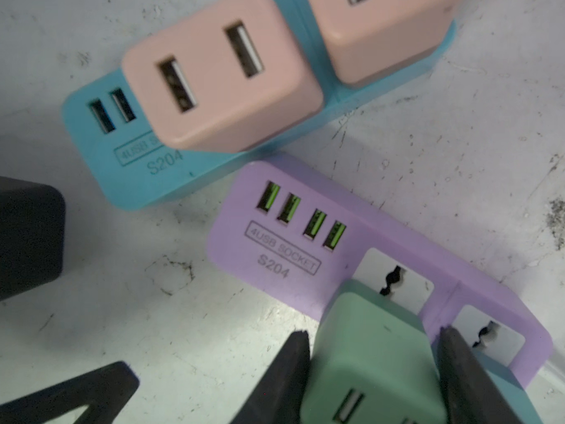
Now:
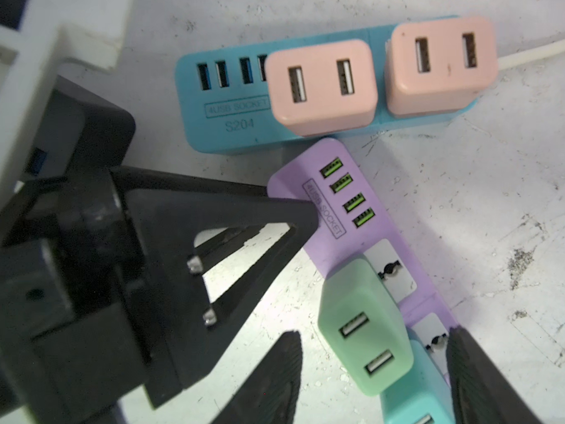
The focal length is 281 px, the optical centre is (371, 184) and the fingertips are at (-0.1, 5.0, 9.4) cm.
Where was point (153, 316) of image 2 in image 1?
out of view
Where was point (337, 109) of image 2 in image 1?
[249, 102]
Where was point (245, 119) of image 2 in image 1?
[169, 153]
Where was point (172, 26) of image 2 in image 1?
[63, 66]
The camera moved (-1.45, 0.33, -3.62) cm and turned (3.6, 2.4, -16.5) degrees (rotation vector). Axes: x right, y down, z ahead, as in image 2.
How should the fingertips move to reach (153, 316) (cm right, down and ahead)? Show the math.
Same point in image 1: out of view, so can't triangulate
Depth by eye ~ 8.9 cm
Right of the camera ~ -6.9 cm
Down from the camera ~ 3.9 cm
Offset = (right, down, depth) - fingertips = (-6.9, 3.9, 8.9) - (-0.1, 5.0, 9.4) = (-6.8, -1.1, -0.5) cm
Between the fingers? no
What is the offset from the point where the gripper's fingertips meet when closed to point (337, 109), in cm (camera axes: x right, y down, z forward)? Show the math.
Same point in image 1: (249, 102)
Lens distortion: small
Corrected for the turn = (249, 102) rotated by (-3.6, -2.4, 16.5) degrees = (263, 87)
Parallax in x = 263 - 337 = -74 px
Pixels from centre = 263 - 371 = -108 px
Depth = (focal length * move right - pixels from centre * move ahead) / parallax = (281 * (-1.45) - (-108) * (-3.62)) / (-74) = (-407.45 - 390.96) / (-74) = -798.41 / (-74) = 10.8 cm
Right of the camera ~ -1.3 cm
Down from the camera ~ -2.7 cm
Offset = (right, down, depth) - fingertips = (-1.3, -2.7, 10.8) - (-0.1, 5.0, 9.4) = (-1.2, -7.7, 1.4) cm
Between the fingers? no
